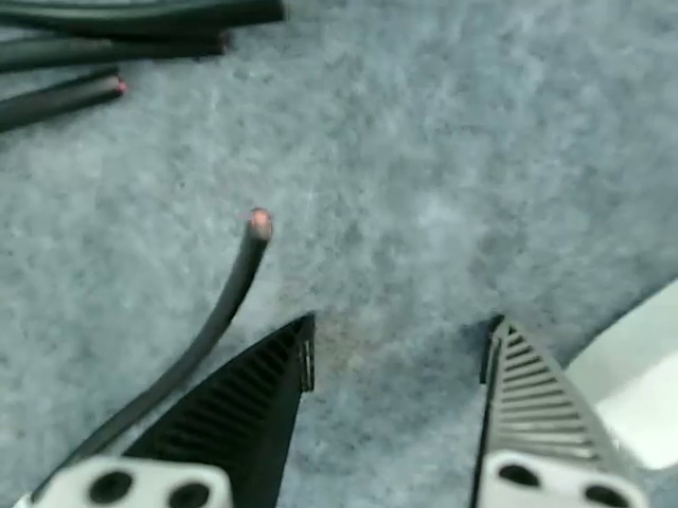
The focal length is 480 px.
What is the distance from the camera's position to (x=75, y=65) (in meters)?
0.090

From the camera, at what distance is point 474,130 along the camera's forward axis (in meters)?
0.096

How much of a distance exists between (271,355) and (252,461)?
0.092 feet

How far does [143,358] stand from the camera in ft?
0.388

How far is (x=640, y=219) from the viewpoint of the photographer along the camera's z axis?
0.104 metres

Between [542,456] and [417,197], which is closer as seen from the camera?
[542,456]

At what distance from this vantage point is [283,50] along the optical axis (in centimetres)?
9.0

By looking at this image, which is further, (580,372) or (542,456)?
(580,372)

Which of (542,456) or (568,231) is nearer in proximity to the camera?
(542,456)

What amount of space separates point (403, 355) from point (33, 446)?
10.4 cm

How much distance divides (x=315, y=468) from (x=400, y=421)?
0.029m

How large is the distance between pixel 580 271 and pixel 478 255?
0.024 m

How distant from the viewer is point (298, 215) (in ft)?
0.339

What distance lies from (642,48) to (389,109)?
0.049 meters

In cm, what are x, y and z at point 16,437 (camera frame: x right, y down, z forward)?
(-8.8, 5.0, 12.9)

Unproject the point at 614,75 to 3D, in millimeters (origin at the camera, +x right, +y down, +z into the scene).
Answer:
(53, -34, 92)

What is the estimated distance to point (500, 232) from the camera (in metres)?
0.105

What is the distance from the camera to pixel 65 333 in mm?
115

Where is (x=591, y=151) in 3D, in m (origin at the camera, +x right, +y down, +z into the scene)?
(0.051, -0.021, 0.098)

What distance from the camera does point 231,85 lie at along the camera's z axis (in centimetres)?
9.3
